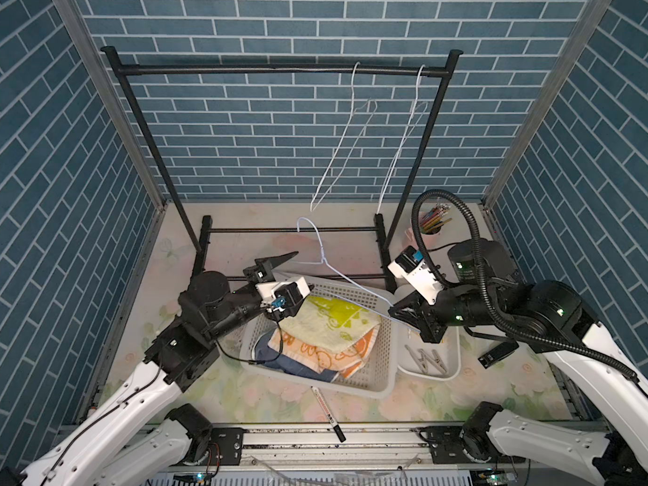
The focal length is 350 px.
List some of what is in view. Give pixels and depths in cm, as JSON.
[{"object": "white clothespin", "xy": [422, 358], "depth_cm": 87.1}, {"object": "white clothespin", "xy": [439, 362], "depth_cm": 86.2}]
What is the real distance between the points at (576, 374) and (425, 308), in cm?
19.4
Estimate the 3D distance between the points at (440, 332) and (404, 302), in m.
0.072
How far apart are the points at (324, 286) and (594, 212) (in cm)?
66.6
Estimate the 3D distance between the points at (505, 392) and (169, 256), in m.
1.001
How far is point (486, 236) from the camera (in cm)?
116.3
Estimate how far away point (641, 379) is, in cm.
40.1
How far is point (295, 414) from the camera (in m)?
0.800
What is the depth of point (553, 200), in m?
0.949
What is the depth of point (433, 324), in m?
0.540
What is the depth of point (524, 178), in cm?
108.0
